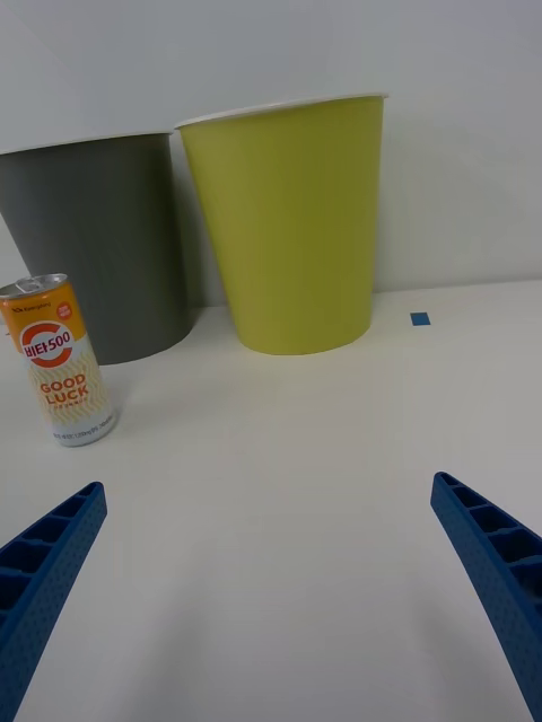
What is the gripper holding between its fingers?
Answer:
Nothing
Say which is nearer to the lens: the can at x=58, y=359 or the gray bin at x=107, y=243.
Answer:
the can
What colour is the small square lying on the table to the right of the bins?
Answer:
The small square is blue.
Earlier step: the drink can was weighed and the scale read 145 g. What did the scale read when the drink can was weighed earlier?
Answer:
The scale read 145 g.
Is the point at x=220, y=62 less than 30 centimetres away from where the picture was taken?
Answer:
no
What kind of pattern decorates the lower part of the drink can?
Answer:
Wavy lines
Quick one: depth of the lime bin at x=294, y=227? I need it in centimeters. Roughly is fine. Say it as you would aloud.
Answer:
forty centimetres
